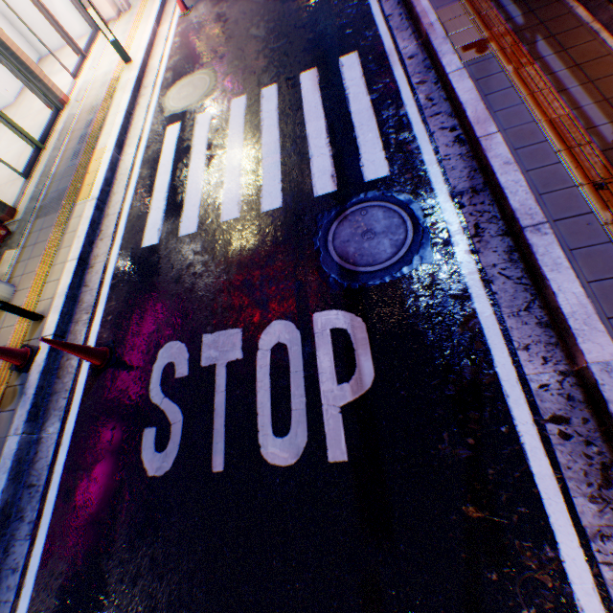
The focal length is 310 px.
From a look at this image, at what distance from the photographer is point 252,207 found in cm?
469

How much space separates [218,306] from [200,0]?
10515 mm

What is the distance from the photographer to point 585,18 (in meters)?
3.91

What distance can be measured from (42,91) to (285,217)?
834 centimetres

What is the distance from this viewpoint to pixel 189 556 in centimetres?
295

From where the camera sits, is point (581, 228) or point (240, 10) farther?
point (240, 10)

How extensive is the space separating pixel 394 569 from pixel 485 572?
66cm

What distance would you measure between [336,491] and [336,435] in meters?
0.47

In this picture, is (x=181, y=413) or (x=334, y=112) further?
(x=334, y=112)

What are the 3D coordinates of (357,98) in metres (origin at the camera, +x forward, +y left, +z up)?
(4.99, -0.83, 3.39)

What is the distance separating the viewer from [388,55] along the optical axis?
5.21 meters

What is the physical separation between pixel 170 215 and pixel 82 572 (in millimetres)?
4777

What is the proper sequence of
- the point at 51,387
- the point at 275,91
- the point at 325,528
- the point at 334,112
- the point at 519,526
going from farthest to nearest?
the point at 275,91, the point at 334,112, the point at 51,387, the point at 325,528, the point at 519,526

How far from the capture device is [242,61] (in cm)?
670

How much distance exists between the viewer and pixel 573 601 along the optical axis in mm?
2090

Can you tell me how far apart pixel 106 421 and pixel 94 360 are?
0.85 m

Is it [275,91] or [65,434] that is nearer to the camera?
[65,434]

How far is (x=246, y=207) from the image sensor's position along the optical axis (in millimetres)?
4730

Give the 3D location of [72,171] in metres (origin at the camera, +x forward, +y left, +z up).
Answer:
(6.58, 5.03, 2.89)

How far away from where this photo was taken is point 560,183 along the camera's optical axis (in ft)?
10.2

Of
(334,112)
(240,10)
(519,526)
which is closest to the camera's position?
(519,526)

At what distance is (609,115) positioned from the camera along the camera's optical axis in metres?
3.26

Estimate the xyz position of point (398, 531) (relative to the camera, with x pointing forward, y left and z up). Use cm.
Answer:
(253, -76, -186)
